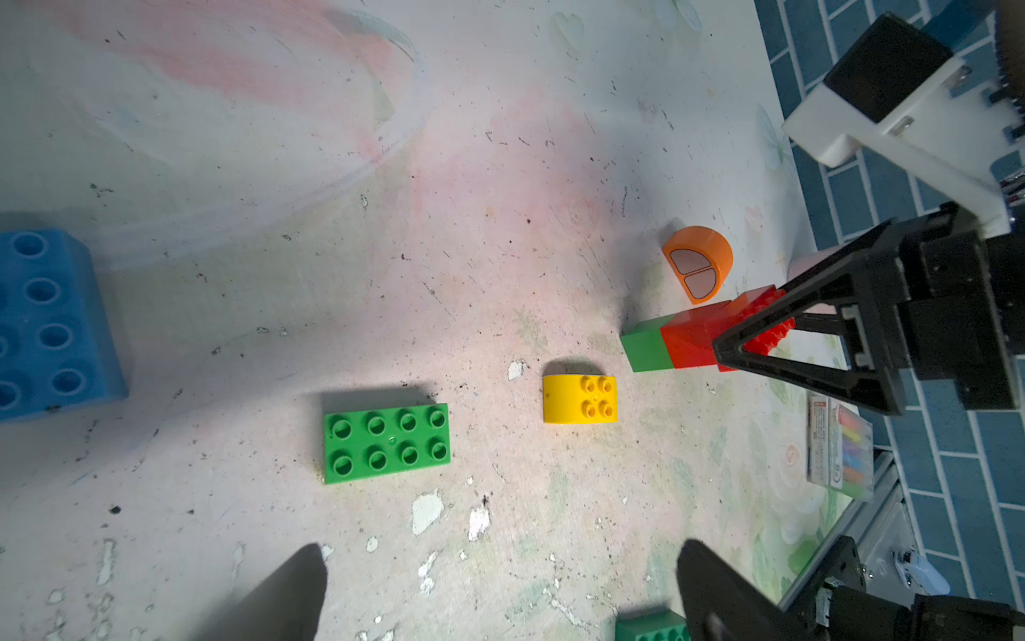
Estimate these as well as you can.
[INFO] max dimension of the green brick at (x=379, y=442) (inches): 2.4
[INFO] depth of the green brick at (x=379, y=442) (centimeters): 18.3
